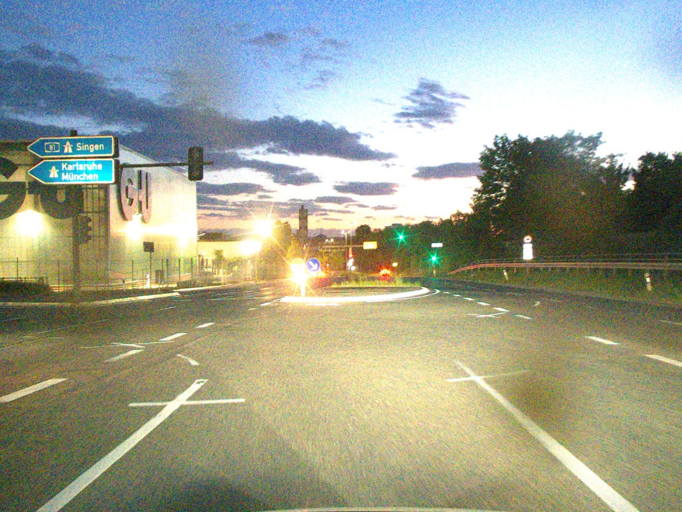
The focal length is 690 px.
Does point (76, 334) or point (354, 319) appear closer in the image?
point (76, 334)

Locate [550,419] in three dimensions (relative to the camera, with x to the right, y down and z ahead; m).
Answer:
(2.12, 1.58, 6.93)

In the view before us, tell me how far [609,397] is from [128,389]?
573 cm

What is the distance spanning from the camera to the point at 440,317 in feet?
63.8

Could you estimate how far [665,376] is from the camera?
9394 millimetres

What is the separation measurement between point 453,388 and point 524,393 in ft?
2.83

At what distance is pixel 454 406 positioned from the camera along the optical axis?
753 cm

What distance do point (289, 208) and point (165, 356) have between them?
681 inches

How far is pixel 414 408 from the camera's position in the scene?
24.4ft

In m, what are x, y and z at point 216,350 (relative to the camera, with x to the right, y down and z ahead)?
(-2.21, 1.60, 12.29)

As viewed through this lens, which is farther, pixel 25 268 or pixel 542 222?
pixel 542 222

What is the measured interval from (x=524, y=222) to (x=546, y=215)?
8.14 ft

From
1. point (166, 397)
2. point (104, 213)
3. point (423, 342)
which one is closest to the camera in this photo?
point (166, 397)

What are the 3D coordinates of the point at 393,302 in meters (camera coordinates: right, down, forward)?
(1.99, 1.66, 25.98)

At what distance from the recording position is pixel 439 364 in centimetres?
1066

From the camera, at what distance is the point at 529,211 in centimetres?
6424

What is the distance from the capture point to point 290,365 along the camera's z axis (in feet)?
34.9

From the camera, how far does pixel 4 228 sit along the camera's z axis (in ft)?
190

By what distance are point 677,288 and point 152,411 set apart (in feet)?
89.0

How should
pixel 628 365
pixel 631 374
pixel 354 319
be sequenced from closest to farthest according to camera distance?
pixel 631 374
pixel 628 365
pixel 354 319

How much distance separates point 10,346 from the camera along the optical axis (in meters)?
14.0

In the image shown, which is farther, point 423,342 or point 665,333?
point 665,333

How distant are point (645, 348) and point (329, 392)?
7.19m
